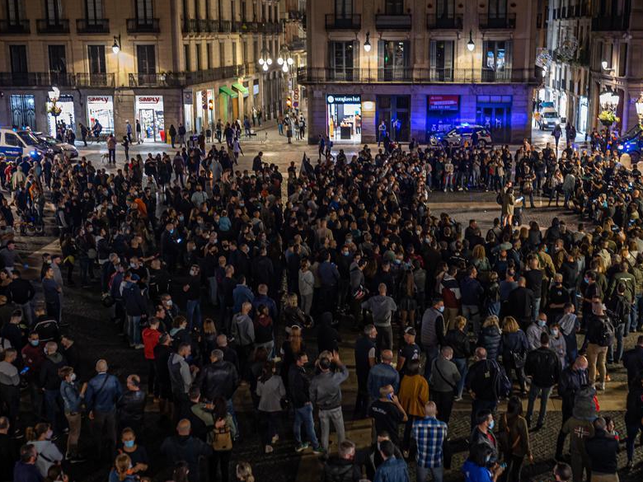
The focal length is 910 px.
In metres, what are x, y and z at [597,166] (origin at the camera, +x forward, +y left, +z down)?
(31.39, -9.56, -2.60)

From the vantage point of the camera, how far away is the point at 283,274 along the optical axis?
69.9 feet

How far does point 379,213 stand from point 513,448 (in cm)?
1128

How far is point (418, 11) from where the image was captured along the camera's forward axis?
1978 inches

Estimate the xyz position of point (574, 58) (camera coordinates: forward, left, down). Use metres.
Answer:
(62.03, -17.24, -12.48)

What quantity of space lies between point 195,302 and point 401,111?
3587cm

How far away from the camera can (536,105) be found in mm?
69337

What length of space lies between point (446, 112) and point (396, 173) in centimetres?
2274

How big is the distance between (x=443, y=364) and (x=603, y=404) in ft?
11.5

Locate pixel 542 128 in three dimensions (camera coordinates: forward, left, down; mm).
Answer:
(61191, -14865, -7607)

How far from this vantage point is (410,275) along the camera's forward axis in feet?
55.9

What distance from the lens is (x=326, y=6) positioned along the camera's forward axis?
5060cm

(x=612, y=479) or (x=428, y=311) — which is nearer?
(x=612, y=479)

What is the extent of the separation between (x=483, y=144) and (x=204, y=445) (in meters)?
29.9

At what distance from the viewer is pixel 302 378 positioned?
12099 mm

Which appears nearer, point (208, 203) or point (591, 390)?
point (591, 390)

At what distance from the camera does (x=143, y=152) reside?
165 feet

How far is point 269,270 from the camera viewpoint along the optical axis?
18.1m

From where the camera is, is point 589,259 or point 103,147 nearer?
point 589,259

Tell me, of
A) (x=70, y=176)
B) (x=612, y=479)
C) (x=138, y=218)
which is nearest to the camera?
(x=612, y=479)

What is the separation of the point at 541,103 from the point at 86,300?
5712 cm

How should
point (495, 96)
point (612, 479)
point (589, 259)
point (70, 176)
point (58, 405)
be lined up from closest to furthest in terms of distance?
point (612, 479) → point (58, 405) → point (589, 259) → point (70, 176) → point (495, 96)

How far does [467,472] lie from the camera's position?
9.44 meters
